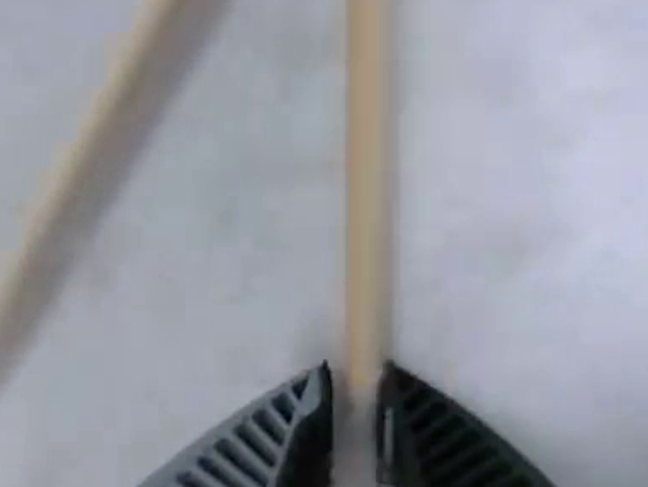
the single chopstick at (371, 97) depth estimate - 5 in.
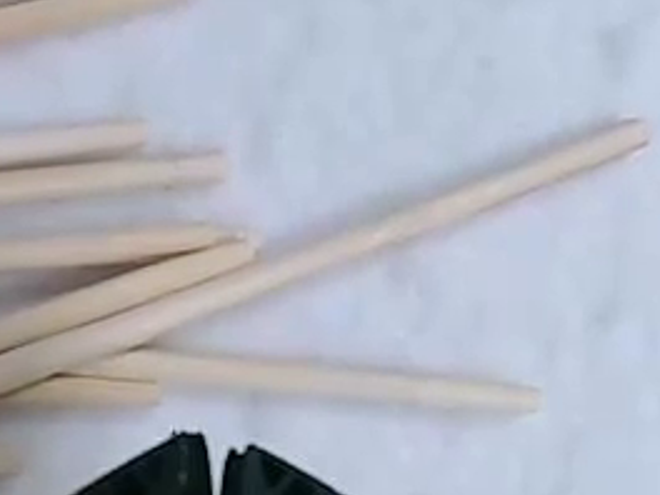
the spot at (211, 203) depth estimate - 7 in.
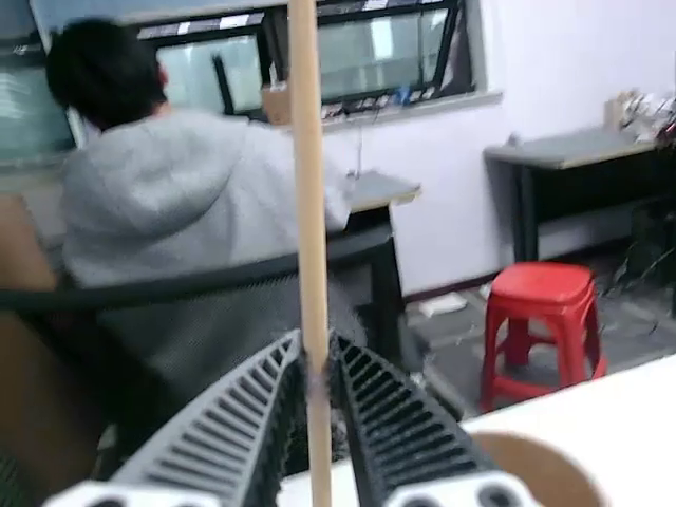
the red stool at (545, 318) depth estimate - 53 in.
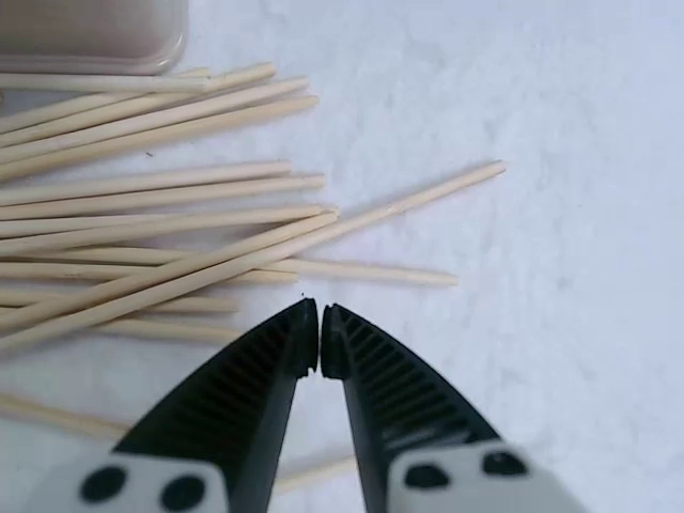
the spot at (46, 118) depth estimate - 7 in.
